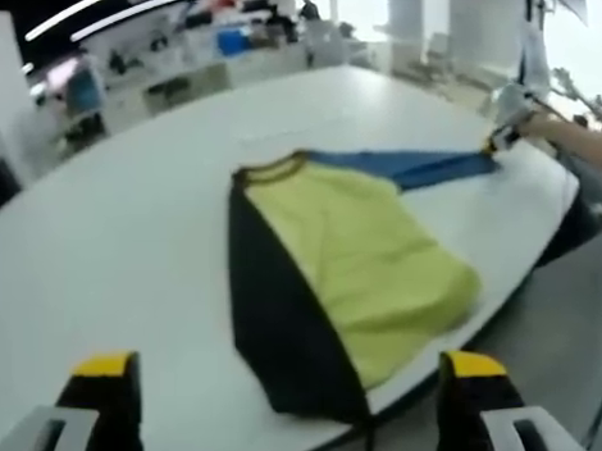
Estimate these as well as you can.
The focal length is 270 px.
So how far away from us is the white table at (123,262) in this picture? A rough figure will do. 386 mm.
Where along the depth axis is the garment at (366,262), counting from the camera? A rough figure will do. 347 mm or so.
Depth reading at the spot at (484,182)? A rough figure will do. It's roughly 464 mm from the lens.
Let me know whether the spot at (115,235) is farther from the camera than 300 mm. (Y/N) Y
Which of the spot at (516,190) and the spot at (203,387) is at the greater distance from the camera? I think the spot at (516,190).
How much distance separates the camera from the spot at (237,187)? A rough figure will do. Roughly 466 mm from the viewpoint.
